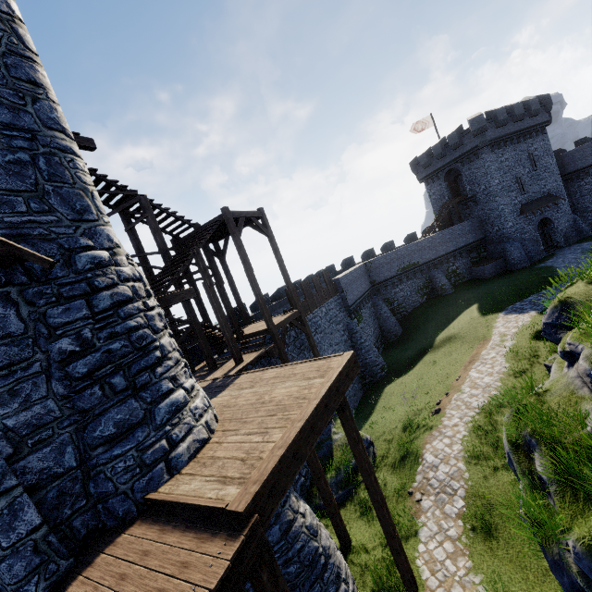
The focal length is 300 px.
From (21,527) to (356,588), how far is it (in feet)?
25.9

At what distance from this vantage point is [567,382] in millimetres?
6852

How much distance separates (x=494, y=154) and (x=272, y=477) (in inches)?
1580

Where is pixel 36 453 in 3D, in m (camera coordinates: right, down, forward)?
(-3.93, 2.39, 4.49)

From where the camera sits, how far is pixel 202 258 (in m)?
12.1

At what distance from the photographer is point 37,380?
4.73 metres

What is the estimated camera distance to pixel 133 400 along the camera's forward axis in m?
5.66

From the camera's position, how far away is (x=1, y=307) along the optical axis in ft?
15.1

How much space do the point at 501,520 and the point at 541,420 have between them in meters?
3.96

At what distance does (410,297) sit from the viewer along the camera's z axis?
110 feet

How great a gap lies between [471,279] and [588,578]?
1405 inches

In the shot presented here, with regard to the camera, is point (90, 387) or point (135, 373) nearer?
point (90, 387)

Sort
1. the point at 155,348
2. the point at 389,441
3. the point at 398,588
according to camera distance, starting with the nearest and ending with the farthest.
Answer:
the point at 155,348 → the point at 398,588 → the point at 389,441

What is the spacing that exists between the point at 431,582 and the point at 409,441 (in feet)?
19.3

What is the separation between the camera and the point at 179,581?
339cm

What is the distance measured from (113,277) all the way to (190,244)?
23.5 ft

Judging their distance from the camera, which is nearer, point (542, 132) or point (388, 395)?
point (388, 395)

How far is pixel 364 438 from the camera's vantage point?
45.1ft

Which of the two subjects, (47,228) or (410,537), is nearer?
(47,228)

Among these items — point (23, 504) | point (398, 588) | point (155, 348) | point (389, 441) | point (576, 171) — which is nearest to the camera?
point (23, 504)

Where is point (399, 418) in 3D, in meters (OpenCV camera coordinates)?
(5.53, 6.58, 15.88)

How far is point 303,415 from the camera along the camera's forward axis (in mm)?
5684

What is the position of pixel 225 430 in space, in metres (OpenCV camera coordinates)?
(-1.55, 2.95, 6.49)
